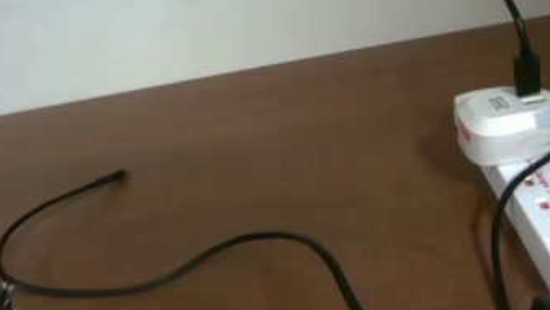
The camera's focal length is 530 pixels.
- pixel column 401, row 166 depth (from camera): 41 cm
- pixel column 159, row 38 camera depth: 60 cm
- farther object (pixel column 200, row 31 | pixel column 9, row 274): Pixel column 200, row 31
